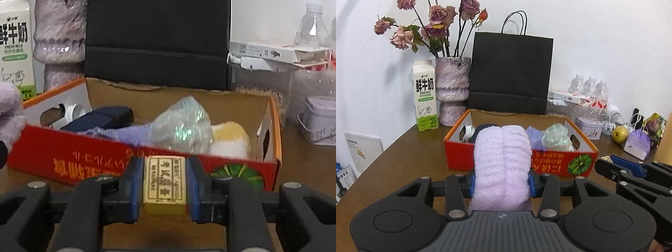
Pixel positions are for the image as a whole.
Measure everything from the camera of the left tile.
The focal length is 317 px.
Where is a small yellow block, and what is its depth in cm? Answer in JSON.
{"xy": [165, 184], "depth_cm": 10.8}
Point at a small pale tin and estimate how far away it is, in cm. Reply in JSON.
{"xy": [333, 122], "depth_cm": 44.1}
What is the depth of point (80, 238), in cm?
6.2
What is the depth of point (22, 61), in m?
0.558
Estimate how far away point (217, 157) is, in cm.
27.3
